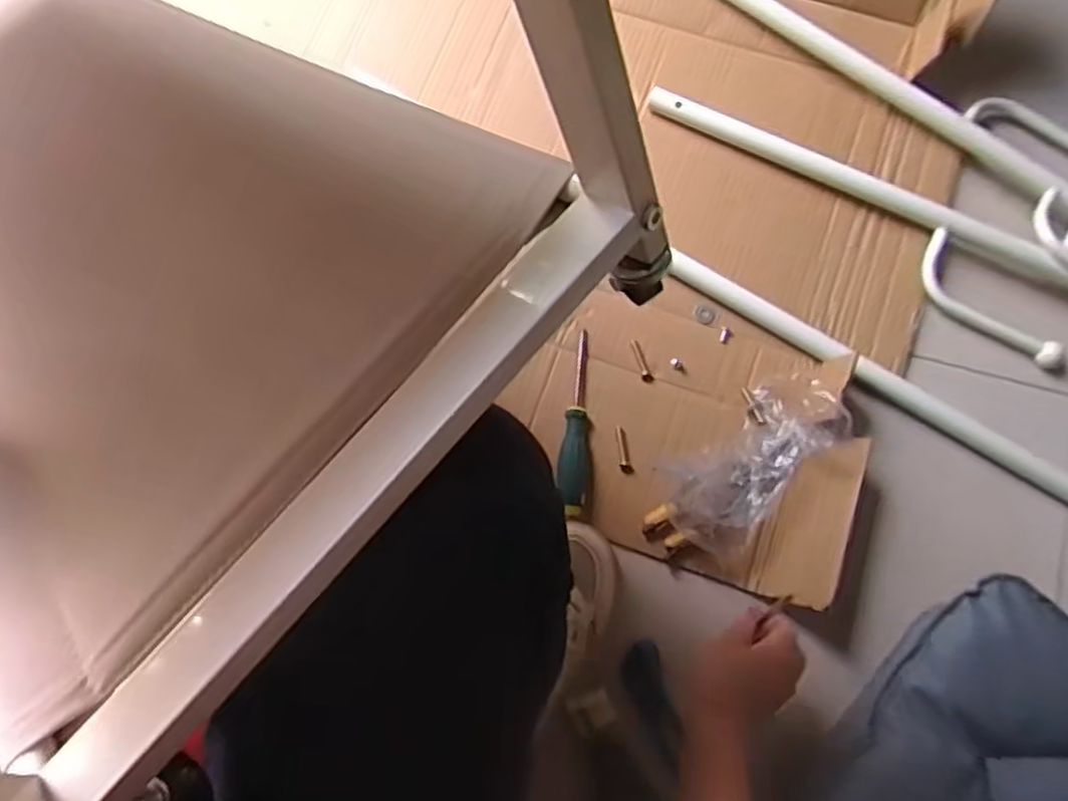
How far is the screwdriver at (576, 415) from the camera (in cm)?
74.6
